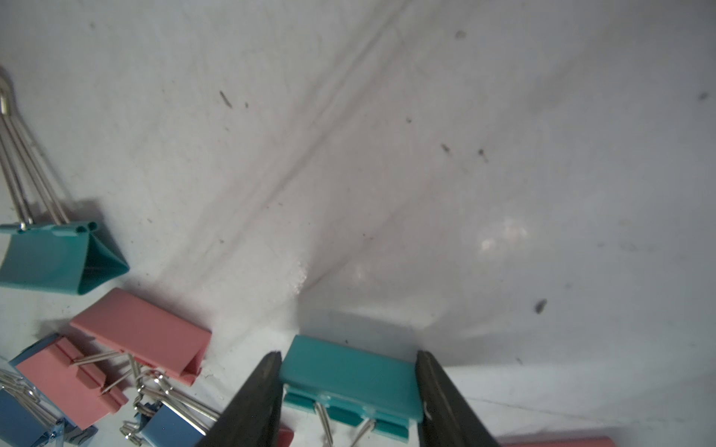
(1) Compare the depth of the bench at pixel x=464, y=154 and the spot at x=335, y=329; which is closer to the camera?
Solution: bench at pixel x=464, y=154
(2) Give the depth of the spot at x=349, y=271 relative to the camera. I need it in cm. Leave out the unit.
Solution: 8.2
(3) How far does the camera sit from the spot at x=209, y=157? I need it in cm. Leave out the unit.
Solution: 7.8
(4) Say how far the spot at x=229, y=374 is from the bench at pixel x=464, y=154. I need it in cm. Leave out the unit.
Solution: 13.3
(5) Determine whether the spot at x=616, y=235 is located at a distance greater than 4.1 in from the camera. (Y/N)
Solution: N.
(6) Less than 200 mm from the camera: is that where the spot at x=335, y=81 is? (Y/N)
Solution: Y.
